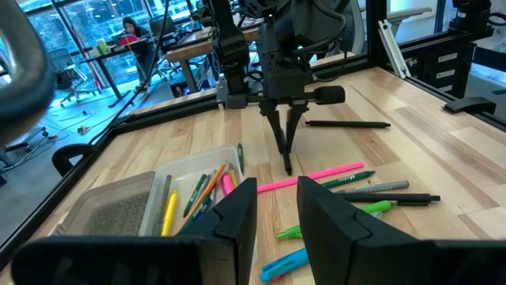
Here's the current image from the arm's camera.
Could the fingertips reach the green pen @ (362, 175) only by traveling more than 20 centimeters in a straight line? Yes.
From the camera's view, does the gripper sit left or right of the pink pencil @ (290, 181)? left
Hey, if I nudge the gripper 20 centimeters forward, are the fingertips going to end up past the blue pen @ (296, 260)? Yes.
To line up with the gripper, should the blue pen @ (296, 260) travel right or left across the picture? left
Answer up or down. In the frame, which way is the blue pen @ (296, 260) from the green pen @ (362, 175)? down
In image coordinates, must the pink pencil @ (290, 181) move up or down to reach the blue pen @ (296, 260)? down
